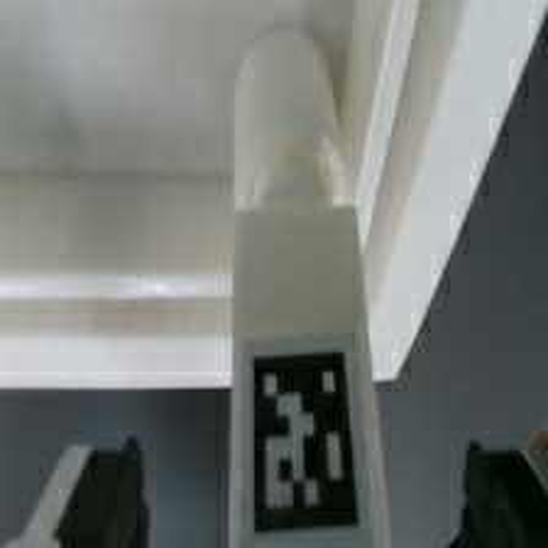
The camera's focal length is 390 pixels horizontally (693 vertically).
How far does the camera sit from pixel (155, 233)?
roughly 12 cm
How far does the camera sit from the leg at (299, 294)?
roughly 8 cm
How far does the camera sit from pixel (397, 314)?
roughly 14 cm
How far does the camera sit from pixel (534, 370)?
roughly 23 cm
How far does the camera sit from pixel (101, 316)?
roughly 13 cm
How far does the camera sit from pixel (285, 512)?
roughly 7 cm
